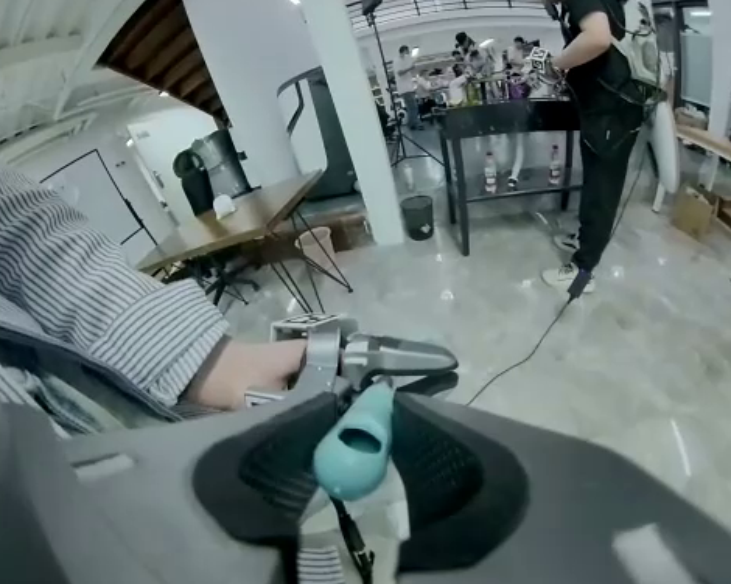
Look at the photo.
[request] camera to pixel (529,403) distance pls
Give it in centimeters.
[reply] 72.4 centimeters
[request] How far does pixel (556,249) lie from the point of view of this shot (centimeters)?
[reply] 120.9 centimeters
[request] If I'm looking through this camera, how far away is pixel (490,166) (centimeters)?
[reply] 111.7 centimeters
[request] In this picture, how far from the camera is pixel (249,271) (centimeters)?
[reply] 200.5 centimeters
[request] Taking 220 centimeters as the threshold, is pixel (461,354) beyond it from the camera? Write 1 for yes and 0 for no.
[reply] 0
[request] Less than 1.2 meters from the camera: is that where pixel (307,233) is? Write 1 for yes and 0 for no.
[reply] 0
